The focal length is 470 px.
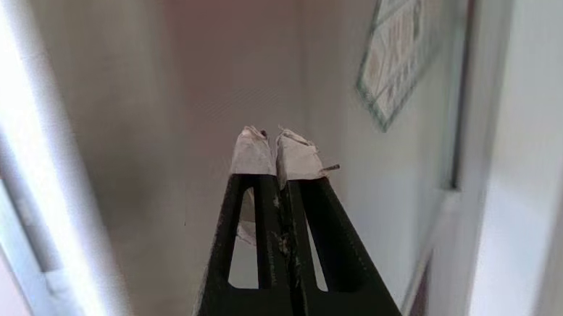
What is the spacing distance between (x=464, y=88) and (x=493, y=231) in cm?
22.2

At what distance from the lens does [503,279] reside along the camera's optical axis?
2.343 ft

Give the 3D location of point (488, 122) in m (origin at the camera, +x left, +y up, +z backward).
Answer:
(-0.282, 0.048, -0.672)

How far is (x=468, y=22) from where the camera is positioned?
600 mm

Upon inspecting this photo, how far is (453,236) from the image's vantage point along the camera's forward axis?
0.775 metres

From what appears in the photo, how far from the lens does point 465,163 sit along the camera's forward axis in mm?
705

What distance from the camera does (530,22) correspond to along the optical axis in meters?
0.566

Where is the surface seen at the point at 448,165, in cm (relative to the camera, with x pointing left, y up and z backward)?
(-24.0, -1.2, -70.5)

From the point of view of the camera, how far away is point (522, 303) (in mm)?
679

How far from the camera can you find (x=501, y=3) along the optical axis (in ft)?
1.946

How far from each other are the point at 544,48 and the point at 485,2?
88 mm

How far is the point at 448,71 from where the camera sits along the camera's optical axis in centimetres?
62.8
